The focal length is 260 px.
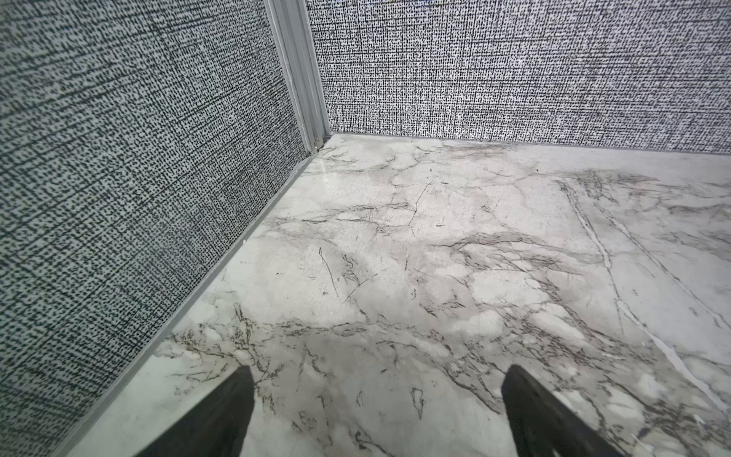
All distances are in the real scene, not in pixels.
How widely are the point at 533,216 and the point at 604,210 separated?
72 mm

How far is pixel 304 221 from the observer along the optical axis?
29.6 centimetres

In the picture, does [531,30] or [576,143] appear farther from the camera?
[576,143]

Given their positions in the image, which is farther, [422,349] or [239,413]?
[422,349]

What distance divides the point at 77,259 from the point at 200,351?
0.126 meters

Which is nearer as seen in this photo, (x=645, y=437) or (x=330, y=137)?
(x=645, y=437)

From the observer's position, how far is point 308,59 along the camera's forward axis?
42.3 cm

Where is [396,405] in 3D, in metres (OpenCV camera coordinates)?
(0.013, 0.104, 0.166)

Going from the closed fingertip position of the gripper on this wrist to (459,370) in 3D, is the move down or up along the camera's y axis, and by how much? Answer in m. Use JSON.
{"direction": "down", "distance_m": 0.037}

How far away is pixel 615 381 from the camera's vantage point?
0.535 ft

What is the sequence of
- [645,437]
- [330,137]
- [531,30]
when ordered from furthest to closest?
[330,137] → [531,30] → [645,437]

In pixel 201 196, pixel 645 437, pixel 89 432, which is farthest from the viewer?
pixel 201 196

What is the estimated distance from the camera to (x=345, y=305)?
218mm

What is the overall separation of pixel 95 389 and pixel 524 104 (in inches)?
23.14

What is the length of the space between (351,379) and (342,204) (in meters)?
0.186

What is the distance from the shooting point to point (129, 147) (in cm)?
23.4

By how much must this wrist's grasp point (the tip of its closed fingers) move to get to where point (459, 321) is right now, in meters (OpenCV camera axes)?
(0.065, 0.012, 0.105)

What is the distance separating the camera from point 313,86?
443mm

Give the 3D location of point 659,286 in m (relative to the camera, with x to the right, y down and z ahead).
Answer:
(0.225, 0.039, 0.203)

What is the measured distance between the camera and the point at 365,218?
290 mm

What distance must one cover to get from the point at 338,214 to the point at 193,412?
240mm

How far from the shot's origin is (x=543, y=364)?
17.4 cm

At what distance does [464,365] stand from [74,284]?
314mm

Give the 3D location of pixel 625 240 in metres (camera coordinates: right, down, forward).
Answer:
(0.230, 0.005, 0.236)

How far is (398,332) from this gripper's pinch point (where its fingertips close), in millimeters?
107

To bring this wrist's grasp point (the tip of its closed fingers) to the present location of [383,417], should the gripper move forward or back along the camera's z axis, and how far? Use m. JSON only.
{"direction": "forward", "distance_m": 0.068}

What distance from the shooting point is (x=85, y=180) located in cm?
20.9
